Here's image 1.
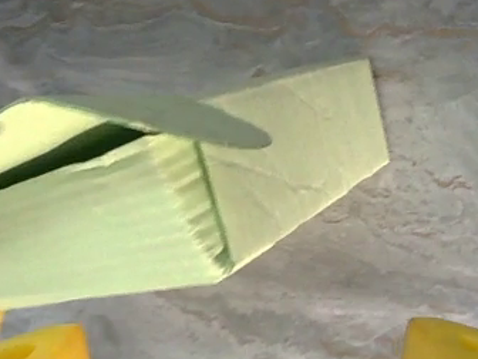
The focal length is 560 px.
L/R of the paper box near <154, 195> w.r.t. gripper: left
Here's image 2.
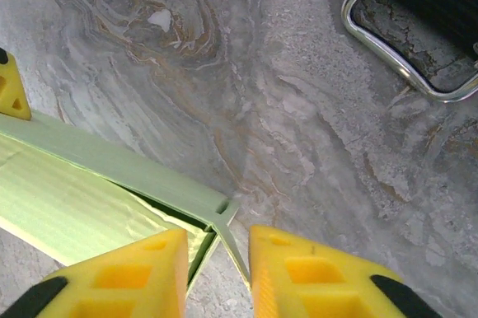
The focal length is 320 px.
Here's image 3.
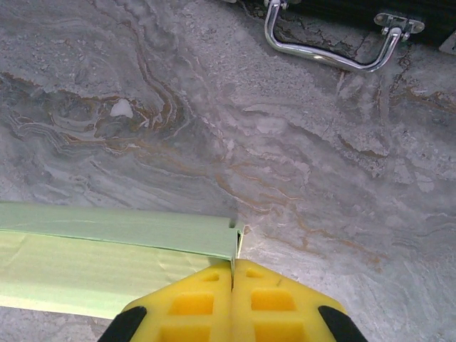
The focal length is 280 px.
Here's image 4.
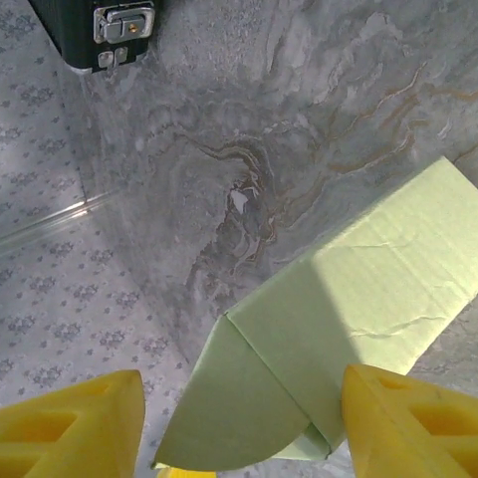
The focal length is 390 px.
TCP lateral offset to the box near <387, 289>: 0.04 m right
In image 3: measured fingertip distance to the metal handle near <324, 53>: 0.21 m
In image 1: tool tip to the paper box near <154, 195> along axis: 0.04 m
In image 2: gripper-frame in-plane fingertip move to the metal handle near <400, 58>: 0.13 m right; 0.02 m up
